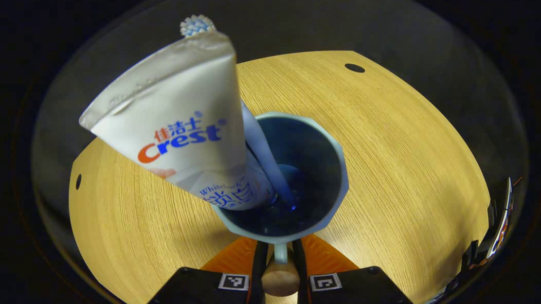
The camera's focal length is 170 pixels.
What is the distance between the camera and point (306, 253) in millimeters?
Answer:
About 87 millimeters
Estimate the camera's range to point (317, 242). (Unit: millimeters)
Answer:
About 100 millimeters
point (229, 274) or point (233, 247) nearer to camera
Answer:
Point (229, 274)
